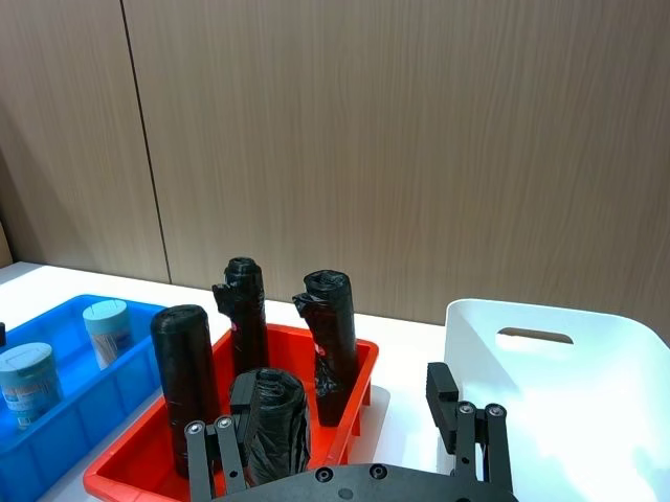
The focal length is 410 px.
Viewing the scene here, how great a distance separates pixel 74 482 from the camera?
0.374 m

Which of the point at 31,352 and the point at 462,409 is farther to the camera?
the point at 31,352

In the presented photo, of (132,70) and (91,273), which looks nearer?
(132,70)

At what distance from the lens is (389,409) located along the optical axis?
46.5 cm

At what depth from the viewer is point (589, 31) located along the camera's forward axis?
44.8 centimetres

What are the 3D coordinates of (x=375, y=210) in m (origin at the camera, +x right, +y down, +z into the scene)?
(0.061, -0.059, 0.597)

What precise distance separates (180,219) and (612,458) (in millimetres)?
669

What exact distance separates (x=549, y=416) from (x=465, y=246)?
234mm

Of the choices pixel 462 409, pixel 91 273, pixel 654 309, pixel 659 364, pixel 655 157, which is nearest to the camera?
pixel 462 409

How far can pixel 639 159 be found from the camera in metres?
0.476

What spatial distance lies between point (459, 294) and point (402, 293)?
83mm

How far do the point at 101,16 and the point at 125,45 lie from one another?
0.174 ft

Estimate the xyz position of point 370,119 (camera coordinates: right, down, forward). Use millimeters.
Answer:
(50, -178, 554)

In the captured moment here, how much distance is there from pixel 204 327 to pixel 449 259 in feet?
1.224

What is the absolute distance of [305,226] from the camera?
64.1 cm

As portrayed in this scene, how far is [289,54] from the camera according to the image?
55.6 centimetres

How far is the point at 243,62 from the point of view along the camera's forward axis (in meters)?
0.579

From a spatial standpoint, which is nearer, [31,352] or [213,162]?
[31,352]

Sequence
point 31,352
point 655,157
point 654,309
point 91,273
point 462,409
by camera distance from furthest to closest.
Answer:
point 91,273
point 654,309
point 655,157
point 31,352
point 462,409

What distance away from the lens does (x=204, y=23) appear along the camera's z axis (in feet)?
1.891

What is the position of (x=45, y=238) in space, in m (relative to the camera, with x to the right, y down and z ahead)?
(-0.581, -0.025, 0.825)

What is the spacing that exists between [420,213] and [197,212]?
0.370 m

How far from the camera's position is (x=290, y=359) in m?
0.495
